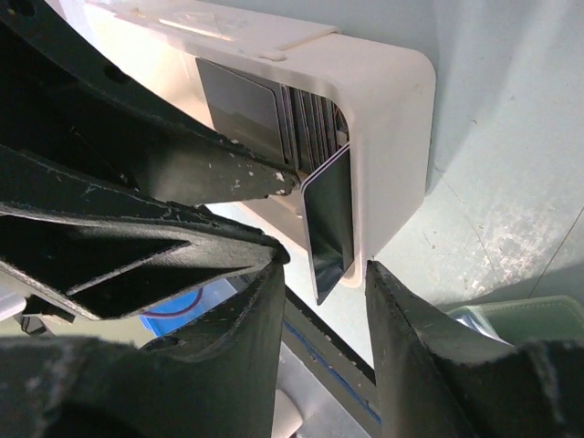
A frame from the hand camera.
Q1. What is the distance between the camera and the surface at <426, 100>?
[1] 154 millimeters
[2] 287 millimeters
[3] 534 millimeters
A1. [1]

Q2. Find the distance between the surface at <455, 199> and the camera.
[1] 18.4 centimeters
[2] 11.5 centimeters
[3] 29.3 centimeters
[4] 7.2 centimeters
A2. [1]

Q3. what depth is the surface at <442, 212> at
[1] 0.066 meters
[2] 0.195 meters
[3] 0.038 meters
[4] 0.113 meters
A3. [2]

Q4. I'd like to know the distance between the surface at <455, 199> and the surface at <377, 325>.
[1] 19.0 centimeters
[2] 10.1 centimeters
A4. [2]

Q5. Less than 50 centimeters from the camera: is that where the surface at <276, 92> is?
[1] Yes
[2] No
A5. [1]

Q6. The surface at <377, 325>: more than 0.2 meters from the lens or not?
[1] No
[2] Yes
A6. [1]

